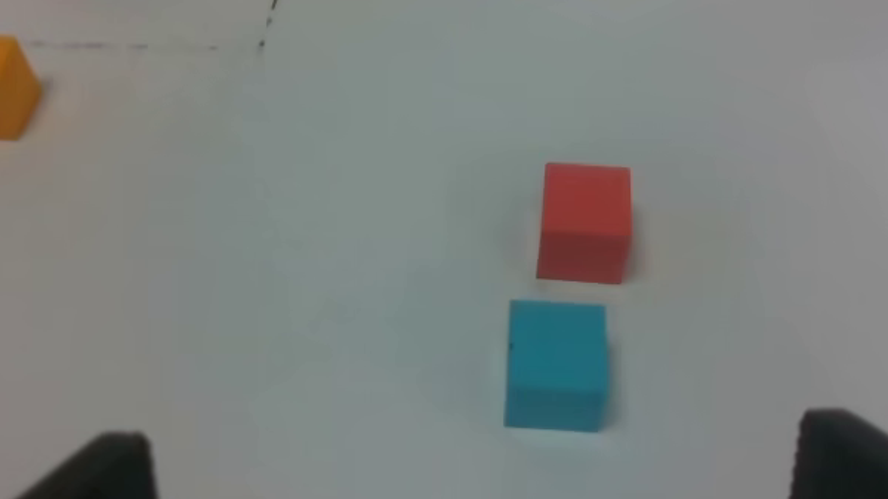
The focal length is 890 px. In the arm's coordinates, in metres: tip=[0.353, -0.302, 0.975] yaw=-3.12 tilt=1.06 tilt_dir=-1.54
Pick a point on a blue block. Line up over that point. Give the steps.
Blue block: pixel (558, 357)
Where the gripper would land: below the picture
Offset right in the picture ≈ 0.044 m
Offset up in the picture ≈ 0.130 m
Picture right, in the arm's axes = (cos(yaw), sin(yaw)) = (cos(-3.12), sin(-3.12)) = (-1.000, -0.022)
Picture up, in the arm's axes = (-sin(yaw), cos(yaw)) = (0.022, -1.000)
Move = offset right * picture right + offset up * picture up = 0.044 * (-1.000, -0.022) + 0.130 * (0.022, -1.000) = (-0.041, -0.131) m
Target = tip + move = (0.353, -0.302) + (-0.041, -0.131) = (0.312, -0.433) m
Distance to move = sqrt((-0.041)^2 + (-0.131)^2) = 0.137 m
Already lined up (within 0.02 m)? 0.137 >= 0.02, so no
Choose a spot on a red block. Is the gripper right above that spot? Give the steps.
Red block: pixel (588, 202)
Where the gripper would land: below the picture
Offset right in the picture ≈ 0.064 m
Offset up in the picture ≈ 0.205 m
Picture right, in the arm's axes = (cos(yaw), sin(yaw)) = (cos(-3.12), sin(-3.12)) = (-1.000, -0.022)
Picture up, in the arm's axes = (-sin(yaw), cos(yaw)) = (0.022, -1.000)
Move = offset right * picture right + offset up * picture up = 0.064 * (-1.000, -0.022) + 0.205 * (0.022, -1.000) = (-0.059, -0.206) m
Target = tip + move = (0.353, -0.302) + (-0.059, -0.206) = (0.294, -0.508) m
Distance to move = sqrt((-0.059)^2 + (-0.206)^2) = 0.214 m
Lined up (within 0.02 m)? 0.214 >= 0.02, so no
